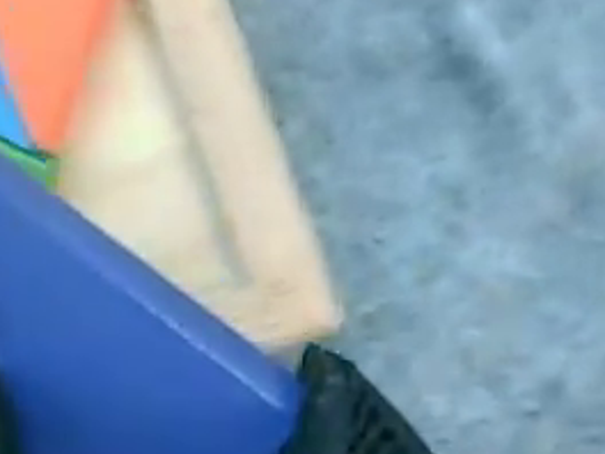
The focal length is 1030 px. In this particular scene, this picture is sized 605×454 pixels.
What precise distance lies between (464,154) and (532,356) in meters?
0.03

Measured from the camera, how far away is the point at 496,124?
0.509 ft

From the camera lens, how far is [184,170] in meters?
0.16

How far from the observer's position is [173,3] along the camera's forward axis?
0.493 ft

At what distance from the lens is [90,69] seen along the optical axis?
0.15m

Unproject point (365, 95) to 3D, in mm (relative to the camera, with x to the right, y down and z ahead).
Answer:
(9, -20, 157)

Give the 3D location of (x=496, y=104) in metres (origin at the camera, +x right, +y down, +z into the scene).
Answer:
(0.028, -0.018, 0.155)

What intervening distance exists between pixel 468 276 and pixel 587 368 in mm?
22

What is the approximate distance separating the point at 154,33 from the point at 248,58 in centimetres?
1.5

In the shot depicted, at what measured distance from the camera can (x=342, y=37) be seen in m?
0.16

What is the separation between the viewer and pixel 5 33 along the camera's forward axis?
0.15 metres

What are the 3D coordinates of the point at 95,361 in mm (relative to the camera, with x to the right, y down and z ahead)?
(-23, 15, 114)

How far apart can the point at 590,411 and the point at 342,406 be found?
0.203ft

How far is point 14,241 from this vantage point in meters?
0.11

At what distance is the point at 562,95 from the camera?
0.501ft

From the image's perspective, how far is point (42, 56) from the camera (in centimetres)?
15.4

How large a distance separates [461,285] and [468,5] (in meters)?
0.04

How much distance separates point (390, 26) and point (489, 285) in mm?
41
